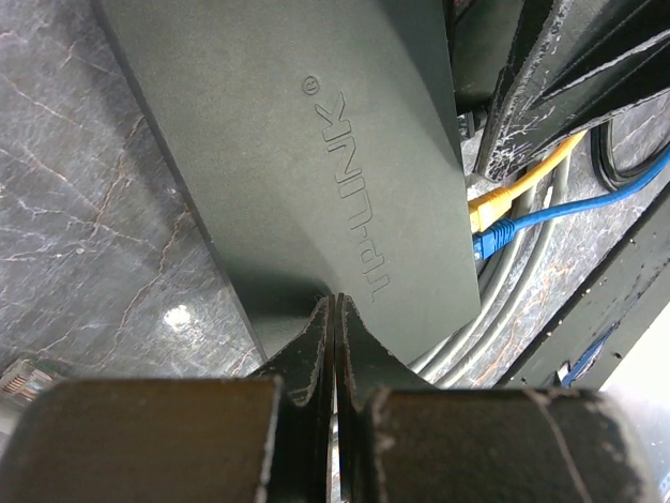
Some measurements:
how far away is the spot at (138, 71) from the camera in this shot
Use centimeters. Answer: Estimated at 10.2 centimeters.
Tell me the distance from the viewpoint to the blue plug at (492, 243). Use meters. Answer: It's roughly 0.198 meters from the lens.
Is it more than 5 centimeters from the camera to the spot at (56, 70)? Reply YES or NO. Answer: YES
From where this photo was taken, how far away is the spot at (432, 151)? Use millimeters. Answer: Depth: 155 millimeters.
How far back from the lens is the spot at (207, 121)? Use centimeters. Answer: About 11.3 centimeters.
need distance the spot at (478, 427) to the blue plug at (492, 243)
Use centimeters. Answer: Somewhere around 17.9 centimeters.
